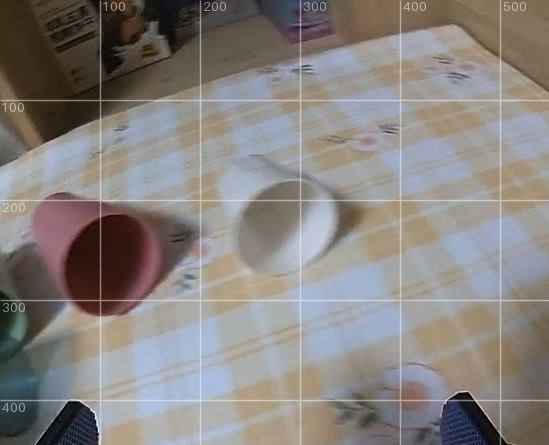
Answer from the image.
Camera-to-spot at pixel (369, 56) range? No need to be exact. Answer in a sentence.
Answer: I'd say 50 cm.
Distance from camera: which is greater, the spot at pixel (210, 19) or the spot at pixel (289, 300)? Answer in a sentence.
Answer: The more distant is the spot at pixel (210, 19).
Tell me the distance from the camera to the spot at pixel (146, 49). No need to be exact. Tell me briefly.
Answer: 68 cm.
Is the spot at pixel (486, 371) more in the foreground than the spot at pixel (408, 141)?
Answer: yes
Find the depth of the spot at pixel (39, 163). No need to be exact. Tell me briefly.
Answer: Somewhere near 50 cm.
